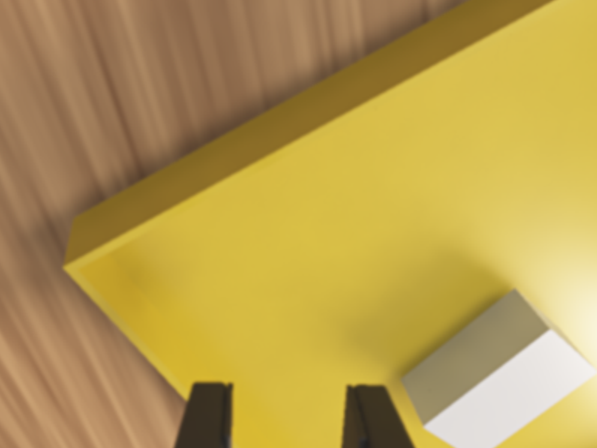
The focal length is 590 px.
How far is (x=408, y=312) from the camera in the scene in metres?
0.21

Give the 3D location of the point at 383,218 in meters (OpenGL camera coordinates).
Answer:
(0.027, 0.002, -0.190)

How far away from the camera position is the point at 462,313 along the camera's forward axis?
0.22 metres

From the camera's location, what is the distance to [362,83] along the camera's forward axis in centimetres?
15.2

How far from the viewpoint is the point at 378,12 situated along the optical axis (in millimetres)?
156

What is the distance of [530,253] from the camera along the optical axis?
21.2 centimetres

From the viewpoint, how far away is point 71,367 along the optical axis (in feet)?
0.65

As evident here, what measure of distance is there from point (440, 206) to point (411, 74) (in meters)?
0.06

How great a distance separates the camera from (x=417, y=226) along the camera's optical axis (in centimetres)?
19.5

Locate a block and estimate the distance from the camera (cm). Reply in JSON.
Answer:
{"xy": [495, 376], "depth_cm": 20.9}

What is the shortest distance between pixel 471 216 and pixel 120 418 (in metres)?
0.14

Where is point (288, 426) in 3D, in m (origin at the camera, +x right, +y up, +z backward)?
(-0.004, -0.078, -0.234)

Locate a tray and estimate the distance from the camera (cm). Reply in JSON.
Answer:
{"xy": [467, 216], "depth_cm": 19.7}

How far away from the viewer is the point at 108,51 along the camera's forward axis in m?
0.15
